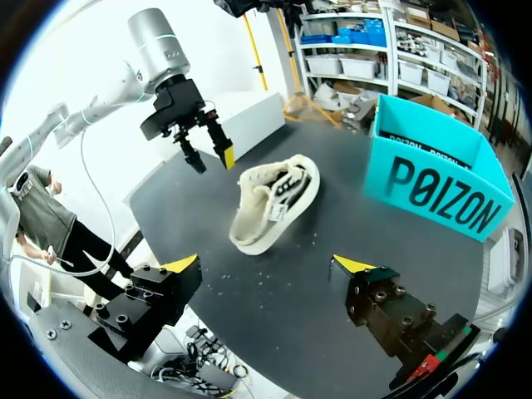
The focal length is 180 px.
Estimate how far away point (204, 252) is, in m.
0.360
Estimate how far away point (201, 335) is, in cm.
68.9
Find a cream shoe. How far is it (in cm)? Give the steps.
Pixel: (273, 204)
Edge pixels: (242, 173), (292, 220)
Size in pixels = sqrt((292 - 242)**2 + (220 - 173)**2) = 69 px
Real size ~ 13.4 cm
Depth = focal length * real size / size in pixels = 180 * 13.4 / 69 = 35.0 cm
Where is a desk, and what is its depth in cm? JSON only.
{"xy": [307, 286], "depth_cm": 26.6}
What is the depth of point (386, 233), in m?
0.285
